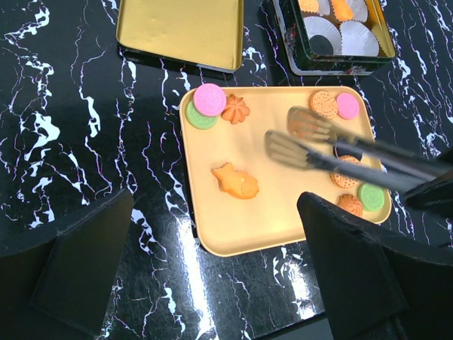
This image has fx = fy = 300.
Is the orange cookie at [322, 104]'s pixel x-coordinate less than half the image width?
Answer: no
Would tapping the orange cookie from the left move it closer to the middle of the image?
Answer: no
